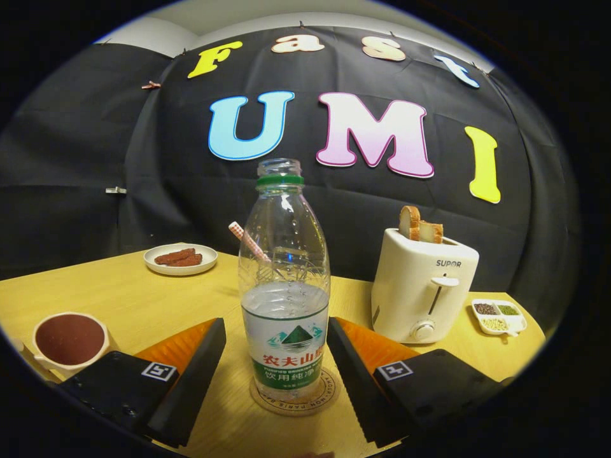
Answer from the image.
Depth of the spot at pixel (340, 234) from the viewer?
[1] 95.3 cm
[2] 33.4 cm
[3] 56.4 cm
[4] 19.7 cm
[3]
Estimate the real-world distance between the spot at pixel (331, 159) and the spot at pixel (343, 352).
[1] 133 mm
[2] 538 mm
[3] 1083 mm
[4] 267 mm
[2]
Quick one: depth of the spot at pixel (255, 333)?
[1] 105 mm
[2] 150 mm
[1]
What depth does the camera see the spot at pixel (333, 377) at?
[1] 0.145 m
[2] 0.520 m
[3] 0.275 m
[1]
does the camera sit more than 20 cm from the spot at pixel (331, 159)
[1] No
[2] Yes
[2]
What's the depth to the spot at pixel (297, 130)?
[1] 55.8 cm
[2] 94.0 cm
[1]
